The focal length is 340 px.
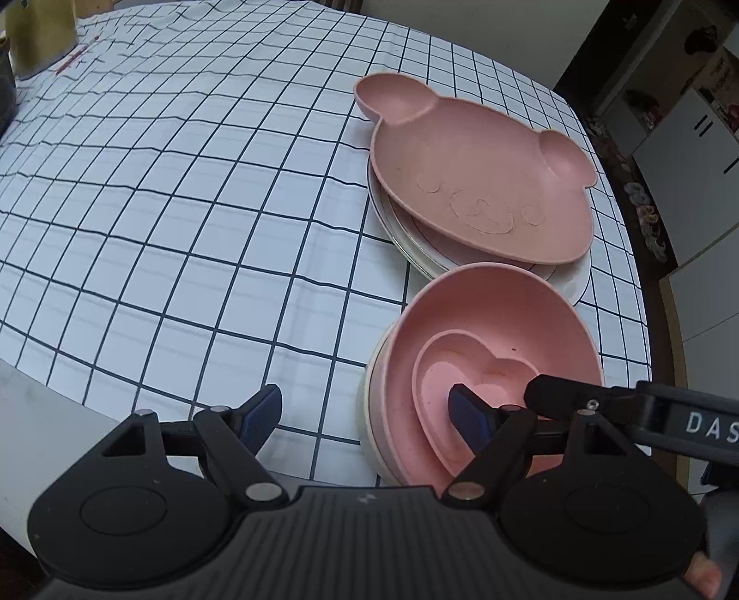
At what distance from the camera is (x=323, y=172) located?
26.8 cm

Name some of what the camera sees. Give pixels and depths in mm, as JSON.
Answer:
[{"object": "small heart-shaped pink bowl", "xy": [480, 369], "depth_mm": 166}, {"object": "pink bear-shaped plate", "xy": [480, 184], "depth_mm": 266}, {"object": "black grid", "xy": [184, 184], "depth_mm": 236}]

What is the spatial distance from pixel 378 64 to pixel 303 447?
1.437 feet

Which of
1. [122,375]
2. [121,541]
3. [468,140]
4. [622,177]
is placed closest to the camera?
[121,541]

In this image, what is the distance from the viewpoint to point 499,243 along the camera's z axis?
244 mm

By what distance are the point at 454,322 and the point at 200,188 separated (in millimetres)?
213

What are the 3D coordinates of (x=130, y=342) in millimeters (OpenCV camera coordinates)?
(-150, 22, 183)

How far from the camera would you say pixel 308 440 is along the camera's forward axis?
0.186 m

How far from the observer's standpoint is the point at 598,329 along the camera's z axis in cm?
26.7

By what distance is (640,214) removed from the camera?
1673 mm

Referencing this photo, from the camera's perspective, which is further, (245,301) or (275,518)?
(245,301)

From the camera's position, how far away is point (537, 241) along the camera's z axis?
9.92 inches

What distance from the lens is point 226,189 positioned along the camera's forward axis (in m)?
0.242

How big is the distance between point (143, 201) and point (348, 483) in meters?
0.252

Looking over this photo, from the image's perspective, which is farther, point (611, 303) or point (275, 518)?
point (611, 303)

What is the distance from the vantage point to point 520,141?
273 mm

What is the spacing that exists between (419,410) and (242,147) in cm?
25.5

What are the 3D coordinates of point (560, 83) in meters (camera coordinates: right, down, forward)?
(1.609, -1.859, 2.076)
